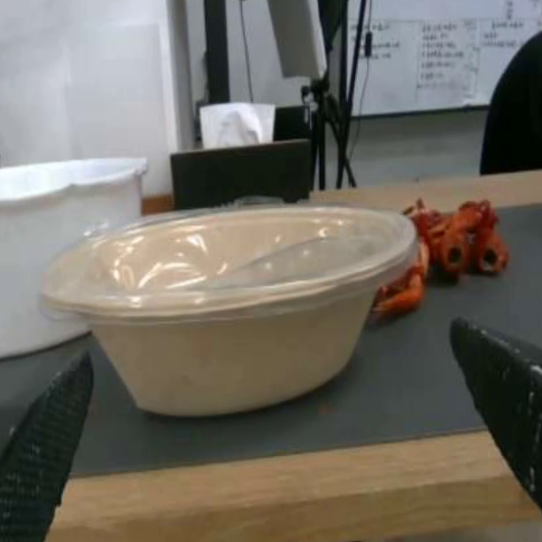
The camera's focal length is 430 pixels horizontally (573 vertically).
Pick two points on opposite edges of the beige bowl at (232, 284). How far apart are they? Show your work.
True size ~ 12.8 cm
Edges: (223, 208), (249, 409)
Size in the image = sqrt((249 - 223)**2 + (409 - 208)**2) = 203 px
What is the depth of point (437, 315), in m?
0.317
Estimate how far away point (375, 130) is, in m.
2.668
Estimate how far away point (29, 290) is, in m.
0.299
